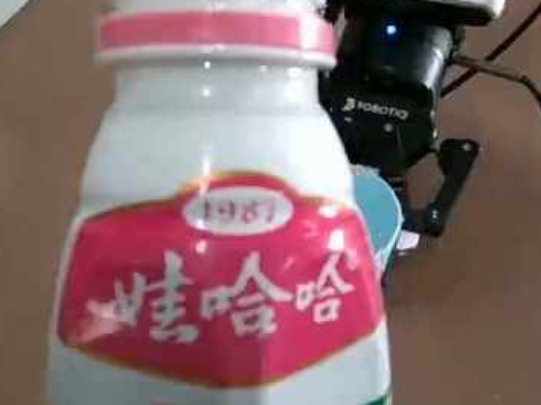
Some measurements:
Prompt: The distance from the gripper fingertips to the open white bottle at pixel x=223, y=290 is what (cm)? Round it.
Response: About 9 centimeters.

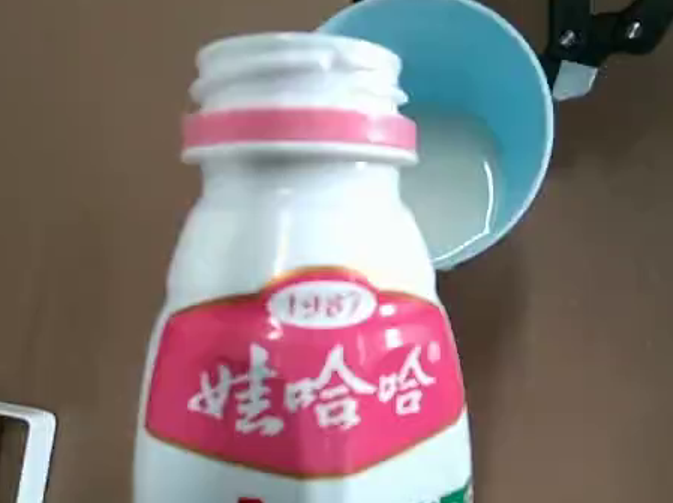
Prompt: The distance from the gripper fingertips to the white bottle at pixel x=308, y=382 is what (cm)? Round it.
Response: About 8 centimeters.

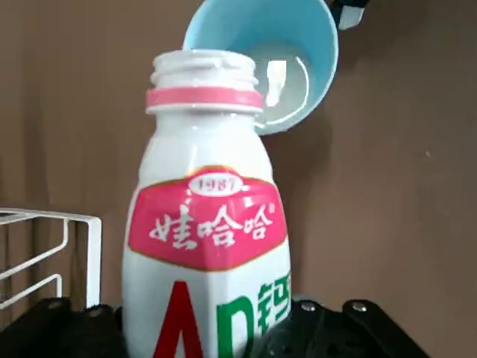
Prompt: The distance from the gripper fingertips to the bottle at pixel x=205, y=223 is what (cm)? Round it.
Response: About 8 centimeters.

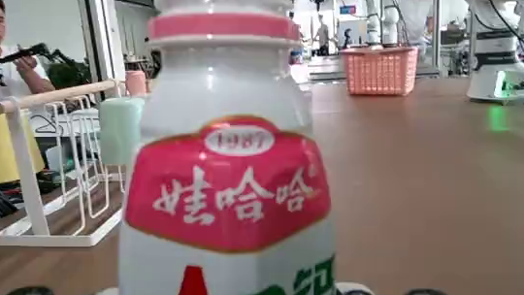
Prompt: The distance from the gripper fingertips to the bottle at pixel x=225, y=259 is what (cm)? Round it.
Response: About 8 centimeters.

